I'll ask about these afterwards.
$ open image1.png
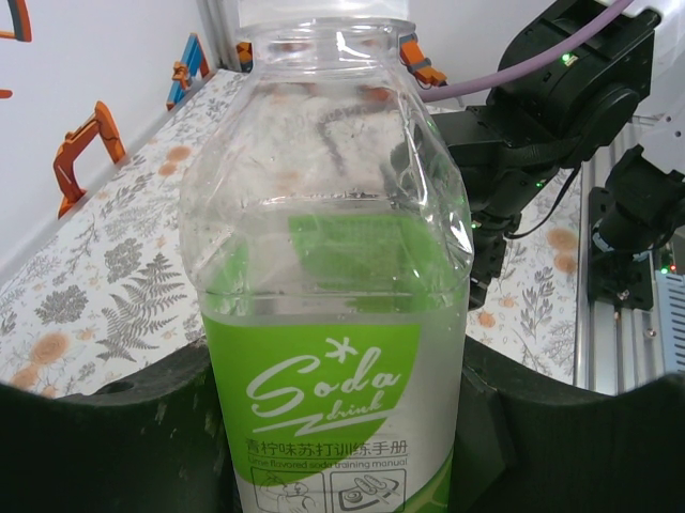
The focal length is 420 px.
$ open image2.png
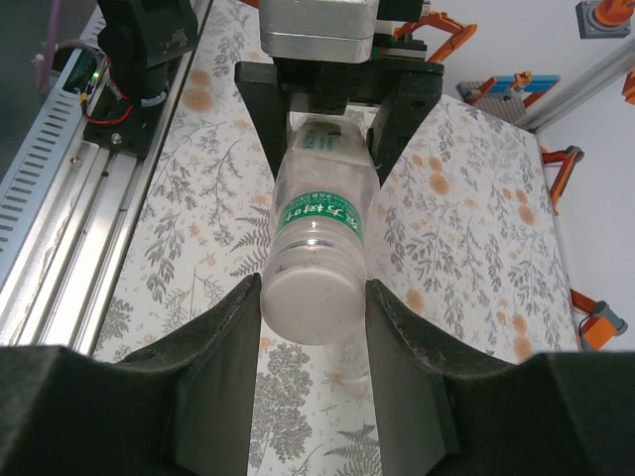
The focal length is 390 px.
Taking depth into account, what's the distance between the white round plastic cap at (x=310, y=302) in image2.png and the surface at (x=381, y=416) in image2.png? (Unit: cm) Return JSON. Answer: {"value_cm": 4.5}
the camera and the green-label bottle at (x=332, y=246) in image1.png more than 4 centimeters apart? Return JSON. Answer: {"value": true}
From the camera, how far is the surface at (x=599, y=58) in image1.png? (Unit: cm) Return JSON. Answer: {"value_cm": 23.9}
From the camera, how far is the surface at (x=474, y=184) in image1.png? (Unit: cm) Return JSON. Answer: {"value_cm": 28.4}
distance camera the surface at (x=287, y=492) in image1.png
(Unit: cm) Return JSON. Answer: {"value_cm": 8.5}
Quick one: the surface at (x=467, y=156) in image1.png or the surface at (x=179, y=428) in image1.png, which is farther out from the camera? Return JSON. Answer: {"value": "surface at (x=467, y=156) in image1.png"}
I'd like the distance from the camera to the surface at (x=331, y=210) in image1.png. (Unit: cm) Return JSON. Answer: {"value_cm": 7.1}
